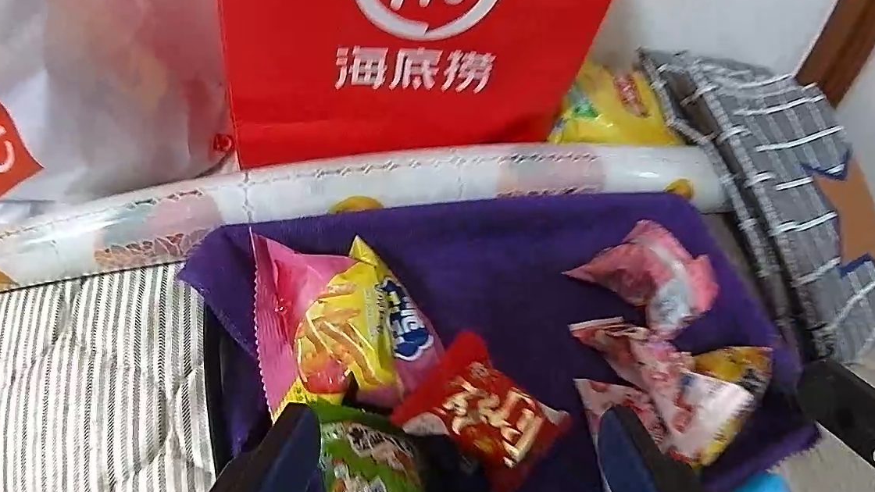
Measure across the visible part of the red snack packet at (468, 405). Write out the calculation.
True size: about 6.1 cm
Edges: (429, 374), (537, 461)
Apparent size = sqrt((537 - 429)^2 + (461 - 374)^2) = 139 px
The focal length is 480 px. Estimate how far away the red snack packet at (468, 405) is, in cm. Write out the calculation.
Distance from the camera = focal length * true size / apparent size = 480 * 6.1 / 139 = 21.1 cm
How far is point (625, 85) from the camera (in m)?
0.403
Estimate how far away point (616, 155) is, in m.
0.324
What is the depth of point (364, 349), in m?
0.193
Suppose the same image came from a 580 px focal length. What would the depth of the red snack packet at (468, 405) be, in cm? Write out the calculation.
Distance from the camera = focal length * true size / apparent size = 580 * 6.1 / 139 = 25.5 cm
